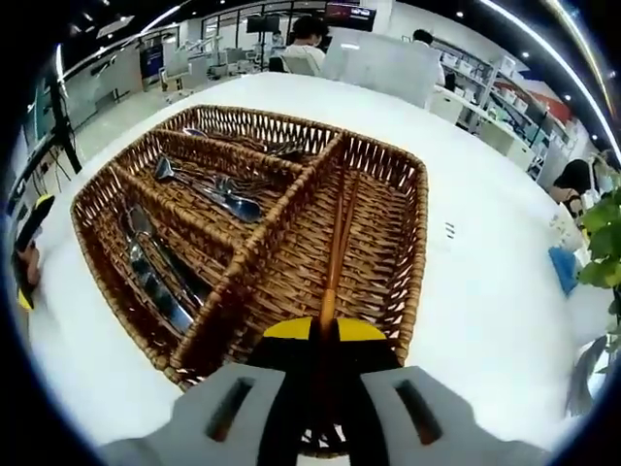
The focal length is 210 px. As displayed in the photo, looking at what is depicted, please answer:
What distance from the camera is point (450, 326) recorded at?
0.137 metres

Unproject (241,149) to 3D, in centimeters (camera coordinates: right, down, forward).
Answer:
(-7.5, -7.2, 17.4)

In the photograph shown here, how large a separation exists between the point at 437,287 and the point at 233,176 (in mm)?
230

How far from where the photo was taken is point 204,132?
10.35 inches

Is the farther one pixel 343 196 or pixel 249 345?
pixel 343 196

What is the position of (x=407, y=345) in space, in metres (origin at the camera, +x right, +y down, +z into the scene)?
(0.042, 0.057, 0.080)

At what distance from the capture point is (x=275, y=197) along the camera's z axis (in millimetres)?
187

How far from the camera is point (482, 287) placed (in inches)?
6.41

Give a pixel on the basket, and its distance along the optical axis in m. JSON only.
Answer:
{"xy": [412, 244], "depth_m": 0.132}

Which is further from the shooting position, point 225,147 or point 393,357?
point 225,147

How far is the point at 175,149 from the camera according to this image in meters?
0.210

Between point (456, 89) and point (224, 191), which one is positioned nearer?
point (224, 191)

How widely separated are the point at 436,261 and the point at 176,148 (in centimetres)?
33.7

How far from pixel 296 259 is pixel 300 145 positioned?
0.145 metres

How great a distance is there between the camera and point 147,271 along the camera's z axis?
0.403ft

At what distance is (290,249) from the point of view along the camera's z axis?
0.158 m

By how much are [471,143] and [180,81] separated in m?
4.521

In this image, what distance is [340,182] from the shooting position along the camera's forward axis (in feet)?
0.699
